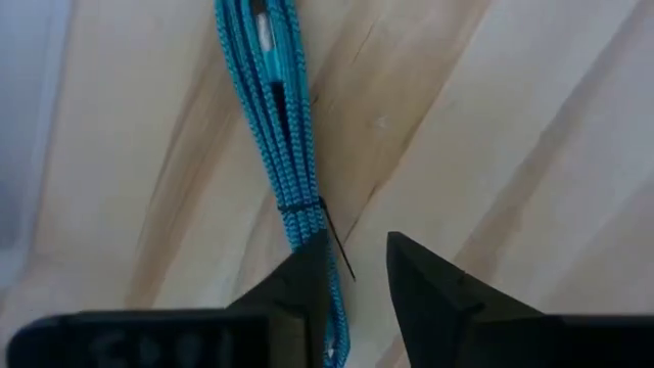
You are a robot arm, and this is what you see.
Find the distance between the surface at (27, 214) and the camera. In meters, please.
0.160 meters
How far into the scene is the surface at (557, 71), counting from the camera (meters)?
0.136 meters
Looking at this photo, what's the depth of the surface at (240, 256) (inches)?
6.9 inches
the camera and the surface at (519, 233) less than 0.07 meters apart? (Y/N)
N
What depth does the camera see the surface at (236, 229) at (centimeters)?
16.9 centimeters
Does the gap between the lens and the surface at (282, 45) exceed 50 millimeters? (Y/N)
Y
